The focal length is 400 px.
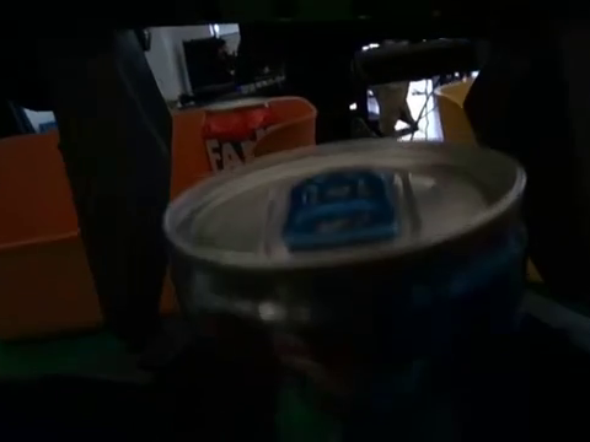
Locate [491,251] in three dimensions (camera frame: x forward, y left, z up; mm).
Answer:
(61, -31, -5)

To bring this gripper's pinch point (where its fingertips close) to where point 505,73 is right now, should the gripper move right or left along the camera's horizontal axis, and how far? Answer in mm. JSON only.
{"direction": "right", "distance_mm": 37}

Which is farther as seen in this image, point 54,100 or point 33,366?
point 33,366

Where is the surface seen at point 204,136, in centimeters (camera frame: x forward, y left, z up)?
(31.2, 6.9, 6.5)

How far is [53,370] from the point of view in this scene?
254mm

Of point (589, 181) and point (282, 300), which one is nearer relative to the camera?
point (282, 300)

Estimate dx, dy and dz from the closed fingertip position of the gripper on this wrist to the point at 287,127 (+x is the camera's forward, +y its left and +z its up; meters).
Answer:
(0.119, 0.020, 0.072)

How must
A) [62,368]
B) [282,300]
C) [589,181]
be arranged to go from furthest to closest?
[62,368]
[589,181]
[282,300]

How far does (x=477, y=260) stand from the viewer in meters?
0.060

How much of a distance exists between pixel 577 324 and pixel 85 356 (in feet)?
0.886

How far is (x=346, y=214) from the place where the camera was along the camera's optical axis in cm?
7.3

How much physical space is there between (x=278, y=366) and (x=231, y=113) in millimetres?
267

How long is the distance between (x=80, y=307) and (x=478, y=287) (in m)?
0.258

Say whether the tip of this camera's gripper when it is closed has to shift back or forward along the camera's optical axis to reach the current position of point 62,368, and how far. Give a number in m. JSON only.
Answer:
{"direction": "forward", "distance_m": 0.144}

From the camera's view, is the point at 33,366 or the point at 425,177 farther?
the point at 33,366

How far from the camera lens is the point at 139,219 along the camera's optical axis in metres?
0.080

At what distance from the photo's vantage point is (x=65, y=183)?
1.283 ft

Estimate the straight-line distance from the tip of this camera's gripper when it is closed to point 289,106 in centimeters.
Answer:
23.0

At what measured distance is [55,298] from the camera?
0.825ft

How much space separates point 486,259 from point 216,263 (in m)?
0.042

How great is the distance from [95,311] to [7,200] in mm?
172

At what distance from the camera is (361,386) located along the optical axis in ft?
0.202

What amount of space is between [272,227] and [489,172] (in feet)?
0.145

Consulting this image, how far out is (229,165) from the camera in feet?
1.018

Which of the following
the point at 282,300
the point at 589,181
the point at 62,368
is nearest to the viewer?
the point at 282,300

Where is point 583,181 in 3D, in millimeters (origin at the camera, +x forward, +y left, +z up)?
(79, -60, 8)

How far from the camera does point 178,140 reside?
15.41 inches
